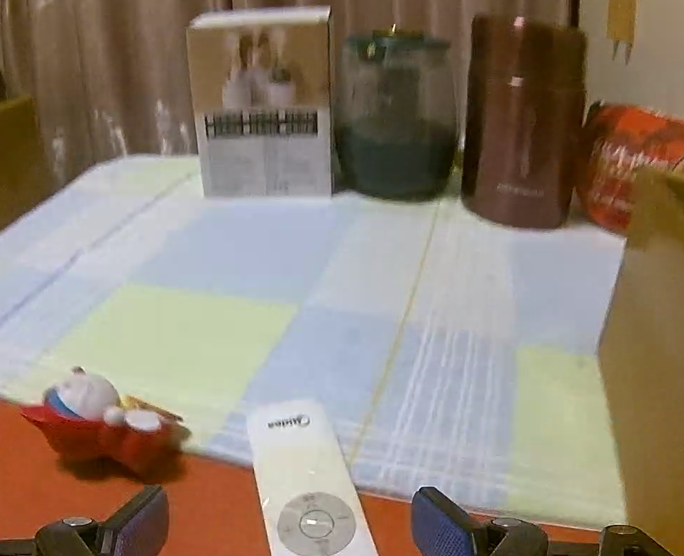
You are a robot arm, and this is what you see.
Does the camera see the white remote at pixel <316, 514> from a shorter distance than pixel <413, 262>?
Yep.
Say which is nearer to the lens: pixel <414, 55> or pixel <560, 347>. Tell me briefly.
Of pixel <414, 55> and pixel <560, 347>, the camera is closer to pixel <560, 347>.
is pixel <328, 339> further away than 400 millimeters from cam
Nope.
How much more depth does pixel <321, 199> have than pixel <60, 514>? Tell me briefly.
Relative to pixel <60, 514>, pixel <321, 199> is further back by 319 millimeters.
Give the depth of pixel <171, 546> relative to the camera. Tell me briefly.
From the lens, pixel <171, 546> is about 199 millimeters away.
